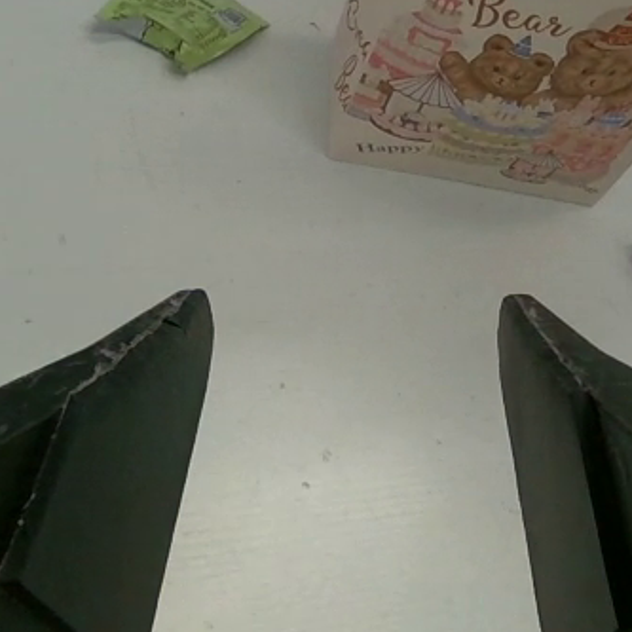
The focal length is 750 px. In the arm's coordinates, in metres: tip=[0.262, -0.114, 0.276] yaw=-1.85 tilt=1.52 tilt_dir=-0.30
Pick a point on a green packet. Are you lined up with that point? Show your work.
Green packet: pixel (167, 8)
Where the gripper would land if lowered straight down: (187, 570)
Error right in the image ≈ -0.072 m
Error up in the image ≈ 0.346 m
Image right, in the arm's axes = (cos(yaw), sin(yaw)) = (cos(-1.85), sin(-1.85)) = (-0.276, -0.961)
Image up, in the arm's axes = (-sin(yaw), cos(yaw)) = (0.961, -0.276)
Move = error right × image right + error up × image up = -0.072 × (-0.276, -0.961) + 0.346 × (0.961, -0.276) = (0.352, -0.026) m
Goal = tip + move = (0.262, -0.114) + (0.352, -0.026) = (0.614, -0.140) m
Distance to move = √(0.352² + (-0.026)²) = 0.353 m
Lined up (within 0.02 m)? 0.353 ≥ 0.02, so no
